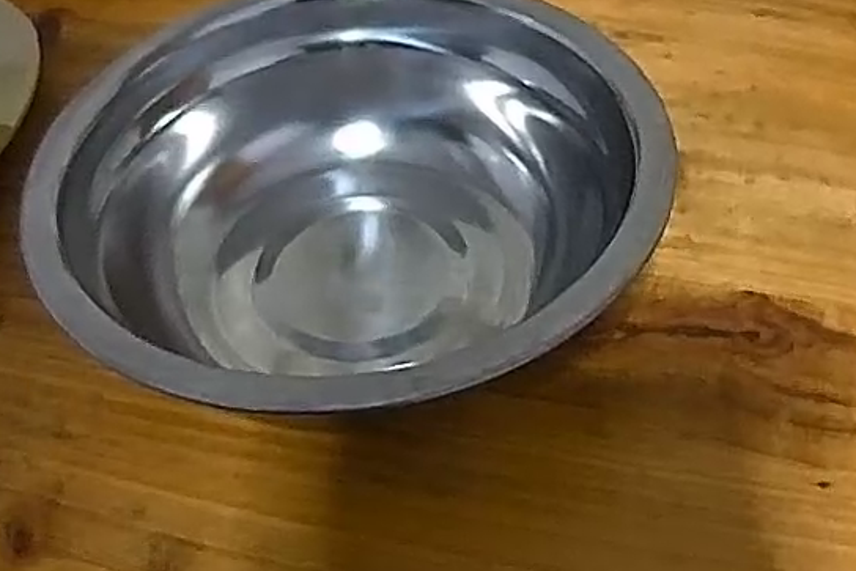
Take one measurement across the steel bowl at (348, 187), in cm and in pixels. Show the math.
Real size: about 12.8 cm
Edges: (17, 220), (679, 167)
Apparent size = sqrt((679 - 17)^2 + (220 - 167)^2) = 664 px
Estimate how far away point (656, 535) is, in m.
0.17
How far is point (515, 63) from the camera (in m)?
0.21
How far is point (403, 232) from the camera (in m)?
0.22
